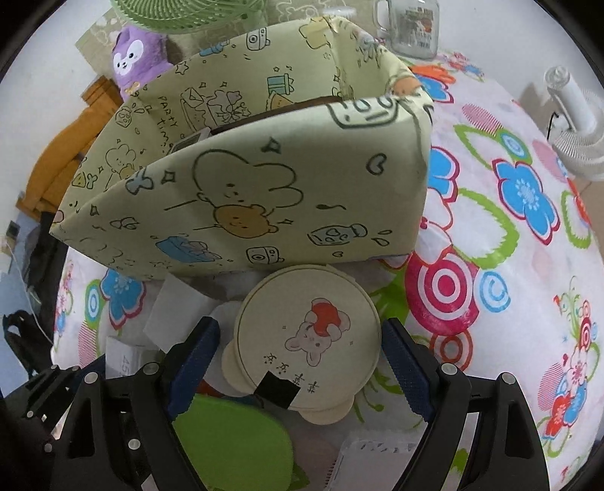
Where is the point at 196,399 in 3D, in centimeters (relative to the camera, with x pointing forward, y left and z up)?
(11.8, 6.7, -9.0)

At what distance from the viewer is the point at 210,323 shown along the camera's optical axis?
10.6 centimetres

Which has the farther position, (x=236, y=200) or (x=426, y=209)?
(x=426, y=209)

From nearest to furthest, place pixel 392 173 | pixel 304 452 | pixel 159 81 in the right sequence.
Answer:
1. pixel 392 173
2. pixel 304 452
3. pixel 159 81

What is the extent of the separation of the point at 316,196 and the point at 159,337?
12.7cm

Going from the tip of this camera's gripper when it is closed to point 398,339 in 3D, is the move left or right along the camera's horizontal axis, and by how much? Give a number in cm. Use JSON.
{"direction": "right", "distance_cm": 4.2}

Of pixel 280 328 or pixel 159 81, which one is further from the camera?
pixel 159 81

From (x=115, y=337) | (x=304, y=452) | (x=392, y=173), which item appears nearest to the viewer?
(x=392, y=173)

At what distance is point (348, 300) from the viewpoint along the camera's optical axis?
115 mm

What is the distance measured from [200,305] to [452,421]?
0.131 metres

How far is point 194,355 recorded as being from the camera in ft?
0.273

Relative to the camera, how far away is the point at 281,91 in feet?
0.520

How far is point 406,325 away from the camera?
0.117m

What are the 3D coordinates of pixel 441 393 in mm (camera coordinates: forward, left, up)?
(59, -49, -46)

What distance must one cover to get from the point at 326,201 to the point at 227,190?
3.0 centimetres

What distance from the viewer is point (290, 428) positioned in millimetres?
109

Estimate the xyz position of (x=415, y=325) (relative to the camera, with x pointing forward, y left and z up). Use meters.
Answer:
(0.116, -0.065, -0.037)

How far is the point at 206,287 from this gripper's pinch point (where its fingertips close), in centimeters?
7.1

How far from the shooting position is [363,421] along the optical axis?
10.3 centimetres

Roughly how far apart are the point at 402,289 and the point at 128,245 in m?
0.150

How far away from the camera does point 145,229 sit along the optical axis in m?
0.080

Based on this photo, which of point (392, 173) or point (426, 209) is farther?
point (426, 209)

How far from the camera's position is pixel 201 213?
0.242 ft

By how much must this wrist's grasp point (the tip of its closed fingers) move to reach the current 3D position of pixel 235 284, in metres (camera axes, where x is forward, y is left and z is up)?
(0.018, 0.043, 0.020)

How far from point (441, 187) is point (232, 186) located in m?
0.148

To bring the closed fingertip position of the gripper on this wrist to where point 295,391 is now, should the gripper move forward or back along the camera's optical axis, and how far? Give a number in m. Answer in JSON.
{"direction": "back", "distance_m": 0.031}

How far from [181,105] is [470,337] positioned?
0.926 feet
